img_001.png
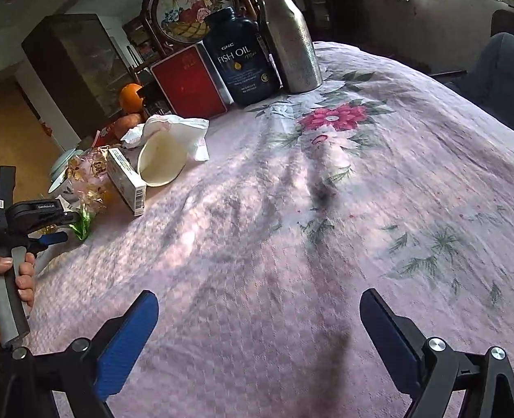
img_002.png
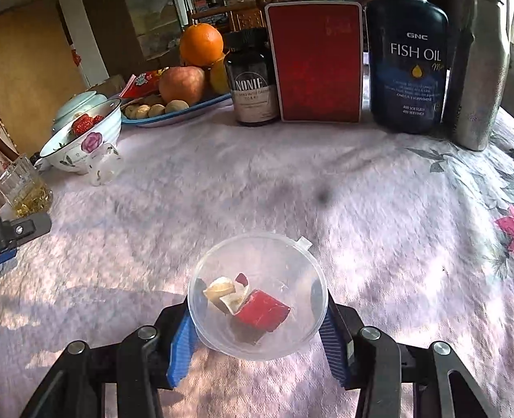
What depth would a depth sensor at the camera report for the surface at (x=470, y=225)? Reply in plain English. The range from the camera to the surface at (x=470, y=225) is 14.1 centimetres.
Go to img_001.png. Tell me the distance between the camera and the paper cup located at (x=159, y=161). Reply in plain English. The range from the camera to the paper cup located at (x=159, y=161) is 30.6 centimetres.
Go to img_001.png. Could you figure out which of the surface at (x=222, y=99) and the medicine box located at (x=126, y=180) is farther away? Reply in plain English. Of the surface at (x=222, y=99) and the medicine box located at (x=126, y=180), the one with the larger depth is the surface at (x=222, y=99).
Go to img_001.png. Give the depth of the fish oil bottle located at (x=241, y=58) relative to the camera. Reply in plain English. The camera is separated from the fish oil bottle located at (x=241, y=58) by 34.7 centimetres.
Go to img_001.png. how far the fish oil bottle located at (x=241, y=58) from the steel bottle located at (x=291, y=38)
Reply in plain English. From the fish oil bottle located at (x=241, y=58) to the steel bottle located at (x=291, y=38) it is 8.5 centimetres.
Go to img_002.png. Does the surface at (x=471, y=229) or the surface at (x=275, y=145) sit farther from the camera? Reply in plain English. Comparing the surface at (x=275, y=145) and the surface at (x=471, y=229), the more distant object is the surface at (x=275, y=145).
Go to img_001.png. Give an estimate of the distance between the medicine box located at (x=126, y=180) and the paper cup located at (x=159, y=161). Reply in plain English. A straight line from the medicine box located at (x=126, y=180) to the paper cup located at (x=159, y=161) would be 5.1 centimetres long.
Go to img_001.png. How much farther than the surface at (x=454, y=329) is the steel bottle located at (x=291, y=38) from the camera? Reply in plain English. Along the optical axis, the steel bottle located at (x=291, y=38) is offset behind the surface at (x=454, y=329) by 23.1 centimetres.
